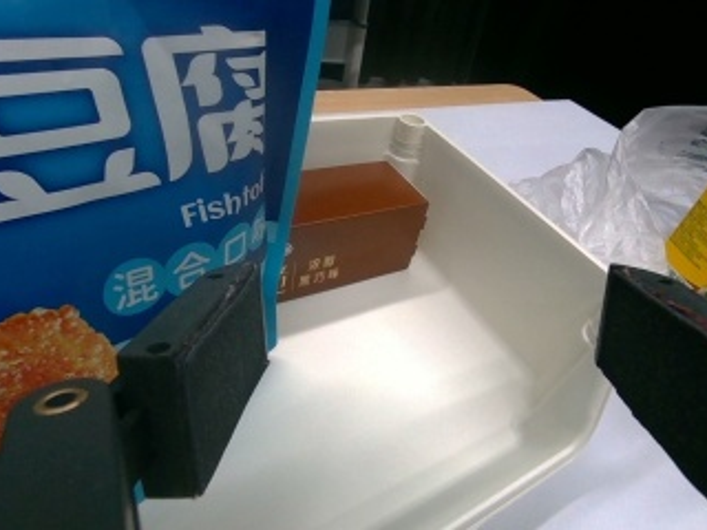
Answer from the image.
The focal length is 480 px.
### depth of pixel (226, 85)
In inches, please. Leave out the unit.
5.1

### For this image, is the camera closer to pixel (460, 506) or not, when compared with the pouch at (107, 166)?
nope

### distance camera pixel (186, 270)
In inches, please. Leave out the unit.
5.5

### Measure pixel (319, 142) to the pouch at (107, 166), straight line. In inches, please. Leave out the unit.
6.9

### Find how much deeper pixel (661, 135) is than pixel (319, 142) in this image. In inches, please. Leave out the unit.
3.3

### Pixel (617, 509) is how far from the camera (inches)? Leave out the unit.
8.3

### please estimate depth for pixel (255, 135)
In inches, please. Leave out the unit.
5.5

